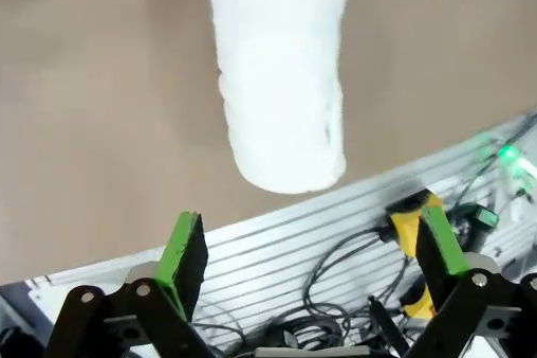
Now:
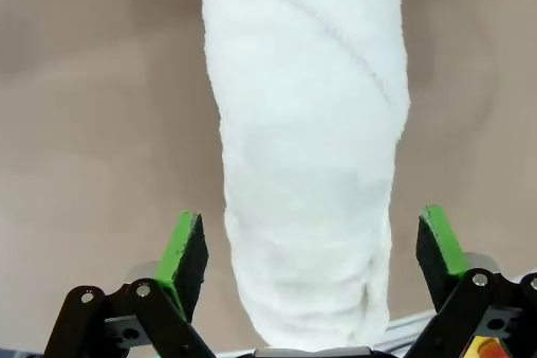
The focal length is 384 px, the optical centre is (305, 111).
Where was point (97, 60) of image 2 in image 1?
out of view
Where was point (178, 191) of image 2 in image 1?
[173, 84]
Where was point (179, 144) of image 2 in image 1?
[173, 45]
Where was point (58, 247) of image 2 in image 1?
[67, 155]
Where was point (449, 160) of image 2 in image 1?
[377, 47]
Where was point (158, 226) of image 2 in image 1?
[156, 117]
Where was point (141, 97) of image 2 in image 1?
[142, 11]
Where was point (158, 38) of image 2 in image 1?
out of view
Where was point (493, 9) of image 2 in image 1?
out of view
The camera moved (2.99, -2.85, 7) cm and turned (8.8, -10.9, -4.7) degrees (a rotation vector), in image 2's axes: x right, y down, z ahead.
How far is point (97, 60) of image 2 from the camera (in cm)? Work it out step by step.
Same point in image 1: out of view, so can't triangulate
Depth ≈ 18.7 cm
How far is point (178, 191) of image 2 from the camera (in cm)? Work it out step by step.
Same point in image 1: (173, 84)
Lens distortion: too large to triangulate
Depth ≈ 21.0 cm
